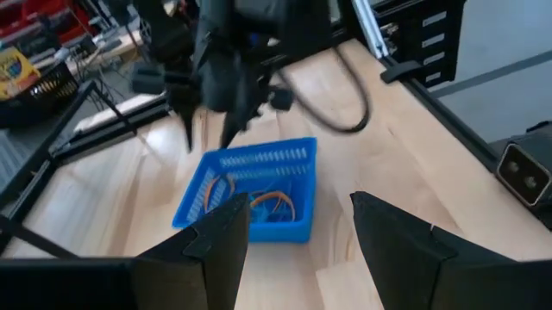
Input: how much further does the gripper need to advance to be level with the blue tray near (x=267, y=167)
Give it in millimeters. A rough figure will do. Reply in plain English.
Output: 232 mm forward.
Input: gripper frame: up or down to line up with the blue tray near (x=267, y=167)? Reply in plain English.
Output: Move the gripper down.
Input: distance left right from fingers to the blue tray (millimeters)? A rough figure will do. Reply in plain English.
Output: Best guess: 24 mm left.
